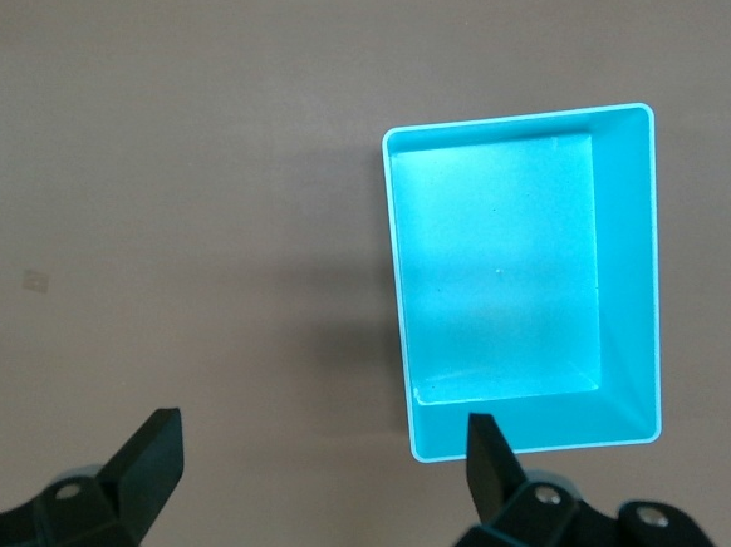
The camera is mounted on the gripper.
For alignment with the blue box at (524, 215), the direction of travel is right.
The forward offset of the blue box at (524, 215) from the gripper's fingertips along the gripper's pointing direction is 38.4 cm.
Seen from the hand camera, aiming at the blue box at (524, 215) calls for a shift up.
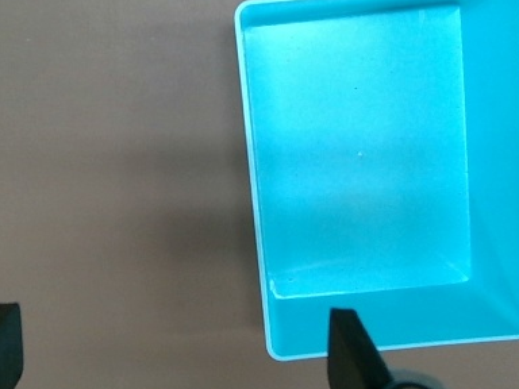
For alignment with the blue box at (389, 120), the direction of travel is right.
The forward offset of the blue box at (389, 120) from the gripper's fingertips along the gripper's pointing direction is 38.3 cm.
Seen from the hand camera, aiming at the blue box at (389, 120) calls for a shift up.
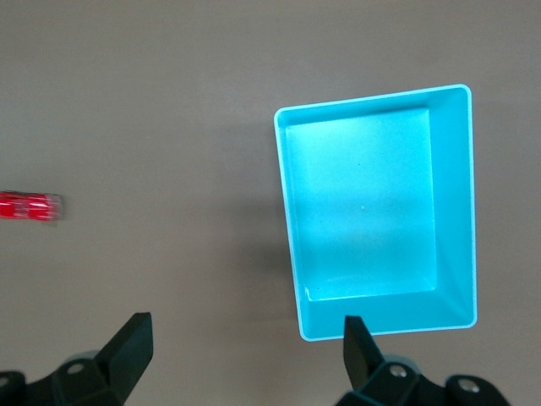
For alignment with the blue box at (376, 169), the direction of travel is right.
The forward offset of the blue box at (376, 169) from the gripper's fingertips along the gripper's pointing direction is 35.9 cm.
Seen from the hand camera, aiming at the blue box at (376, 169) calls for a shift up.
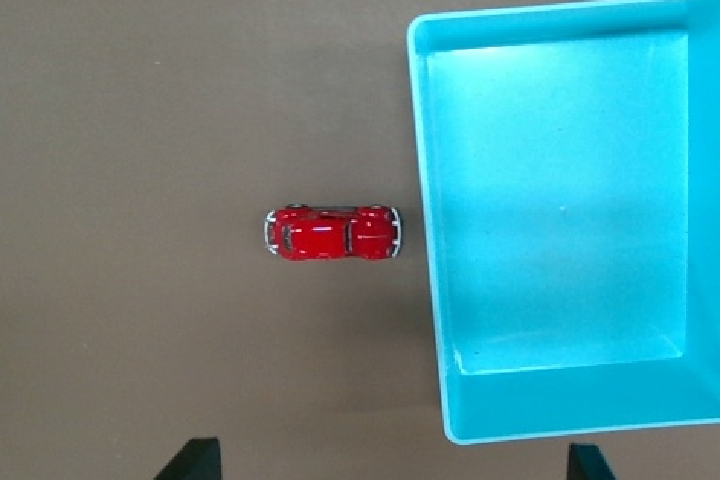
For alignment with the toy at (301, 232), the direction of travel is left.
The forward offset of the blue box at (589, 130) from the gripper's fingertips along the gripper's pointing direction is 36.0 cm.
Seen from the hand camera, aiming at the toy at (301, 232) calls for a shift up.
